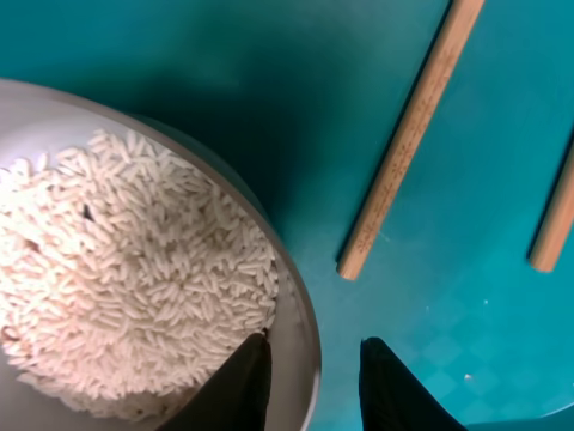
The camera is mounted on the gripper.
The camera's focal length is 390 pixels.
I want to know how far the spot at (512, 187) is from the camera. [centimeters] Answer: 11.8 cm
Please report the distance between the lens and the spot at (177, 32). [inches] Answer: 4.1 in
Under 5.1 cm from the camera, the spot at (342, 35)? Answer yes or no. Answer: No
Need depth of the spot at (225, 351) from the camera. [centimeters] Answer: 12.0 cm
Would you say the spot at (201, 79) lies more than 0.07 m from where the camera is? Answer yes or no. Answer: Yes
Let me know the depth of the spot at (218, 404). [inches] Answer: 2.4 in
